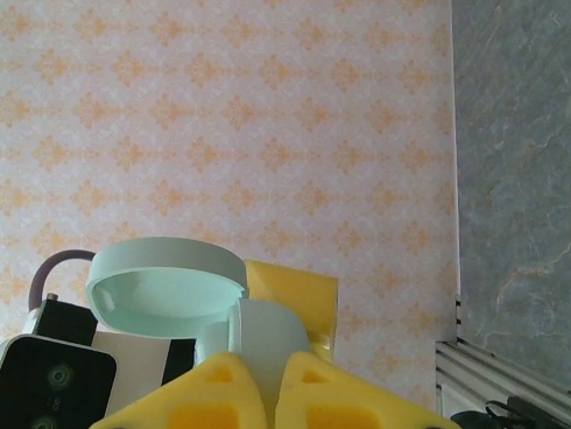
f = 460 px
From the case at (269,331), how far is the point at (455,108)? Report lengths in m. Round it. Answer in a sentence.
The 3D distance between the case at (269,331) and the point at (455,108) comes to 0.72 m.
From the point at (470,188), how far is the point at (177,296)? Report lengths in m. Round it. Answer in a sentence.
The 3D distance between the point at (470,188) and the point at (177,296) comes to 0.64 m.
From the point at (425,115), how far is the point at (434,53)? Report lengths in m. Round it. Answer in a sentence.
The 3D distance between the point at (425,115) and the point at (434,53) comes to 0.12 m.
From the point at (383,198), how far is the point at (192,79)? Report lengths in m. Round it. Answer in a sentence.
The 3D distance between the point at (383,198) and the point at (192,79) comes to 0.39 m.
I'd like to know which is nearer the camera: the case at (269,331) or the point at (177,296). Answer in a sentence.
Of the case at (269,331) and the point at (177,296), the shallower in depth is the case at (269,331).
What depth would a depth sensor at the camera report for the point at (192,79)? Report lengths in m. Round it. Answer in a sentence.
The point at (192,79) is at a depth of 0.76 m.
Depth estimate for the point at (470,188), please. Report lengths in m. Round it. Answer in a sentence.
Seen from the camera, the point at (470,188) lies at a depth of 0.69 m.
